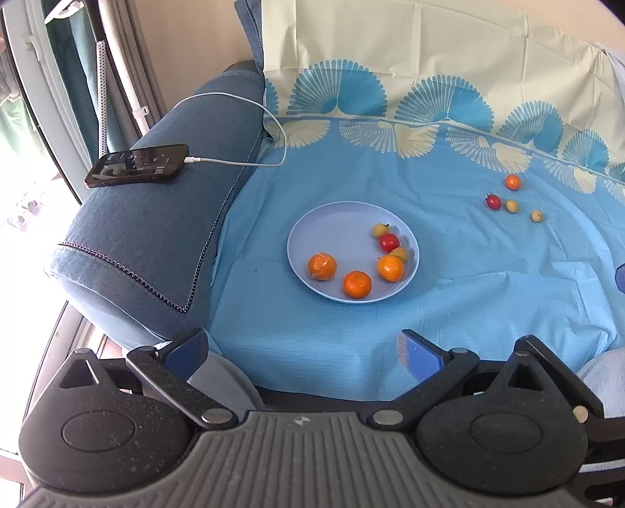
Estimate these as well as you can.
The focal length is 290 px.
- the phone depth value: 13.9 inches
- the pale blue plate width across: 7.8 inches
- the small tan-brown round fruit near x=381, y=228 distance from lens: 17.5 inches
- depth of the pale blue plate: 18.4 inches
